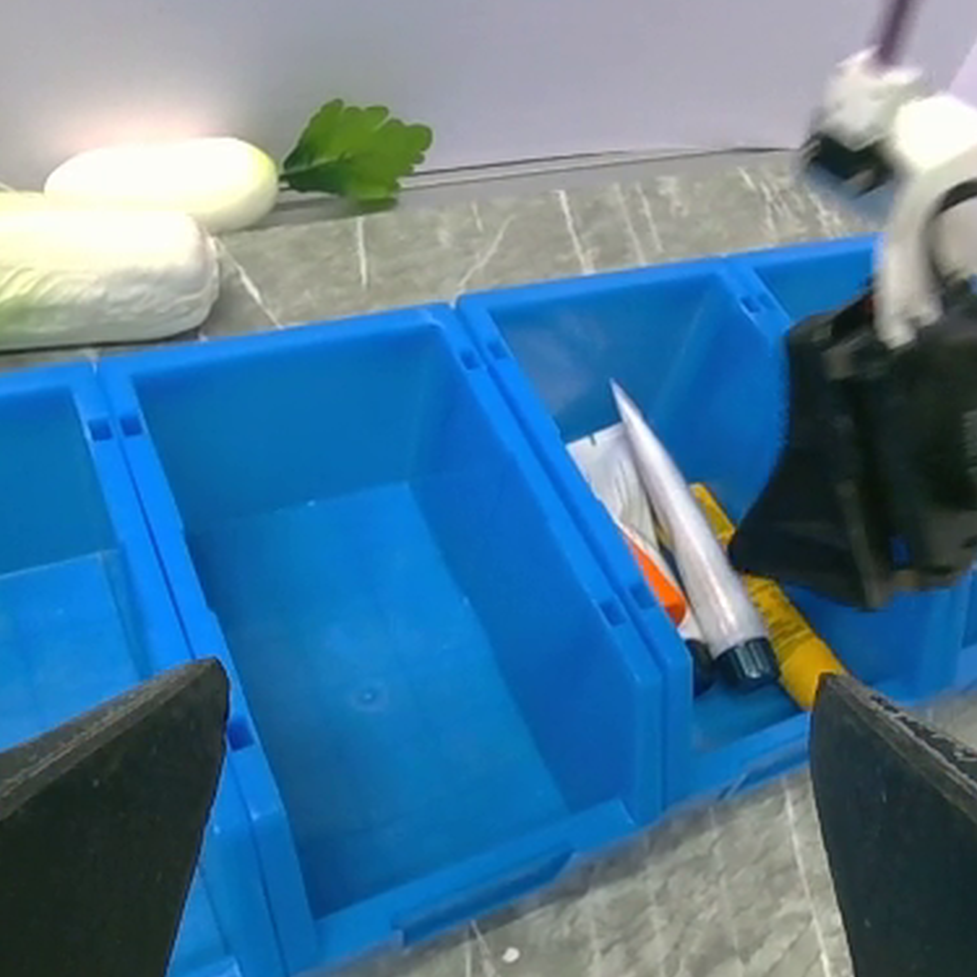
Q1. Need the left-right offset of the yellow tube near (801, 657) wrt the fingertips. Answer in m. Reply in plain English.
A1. The off-center distance of the yellow tube near (801, 657) from the gripper centerline is 0.122 m right.

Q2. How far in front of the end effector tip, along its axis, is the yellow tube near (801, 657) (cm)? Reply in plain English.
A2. The axial distance from the jaws to the yellow tube near (801, 657) is 20.5 cm.

